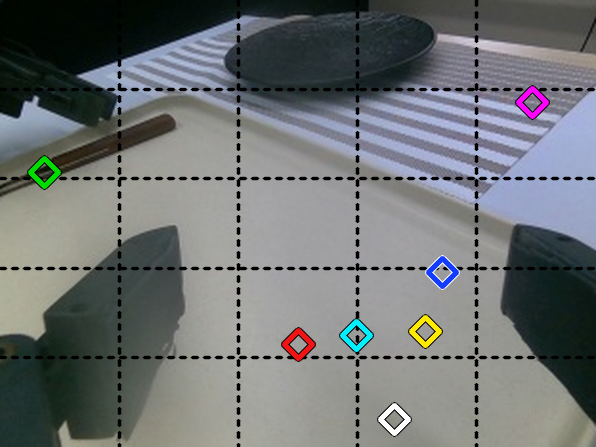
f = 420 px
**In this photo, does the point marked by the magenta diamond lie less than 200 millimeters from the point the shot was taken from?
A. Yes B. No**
B

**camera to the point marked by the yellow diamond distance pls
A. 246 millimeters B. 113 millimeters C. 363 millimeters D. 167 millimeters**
D

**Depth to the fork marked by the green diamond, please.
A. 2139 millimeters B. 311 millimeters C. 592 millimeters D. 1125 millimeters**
B

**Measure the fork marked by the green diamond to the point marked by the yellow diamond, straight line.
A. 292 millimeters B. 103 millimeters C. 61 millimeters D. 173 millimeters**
A

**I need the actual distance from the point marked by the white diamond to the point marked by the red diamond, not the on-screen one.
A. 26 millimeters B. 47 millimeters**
B

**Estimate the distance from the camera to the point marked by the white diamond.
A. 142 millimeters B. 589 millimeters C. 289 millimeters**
A

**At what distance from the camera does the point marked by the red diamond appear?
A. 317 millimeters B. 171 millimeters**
B

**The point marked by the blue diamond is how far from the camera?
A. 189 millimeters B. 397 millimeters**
A

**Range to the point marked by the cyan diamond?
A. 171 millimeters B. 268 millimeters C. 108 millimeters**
A

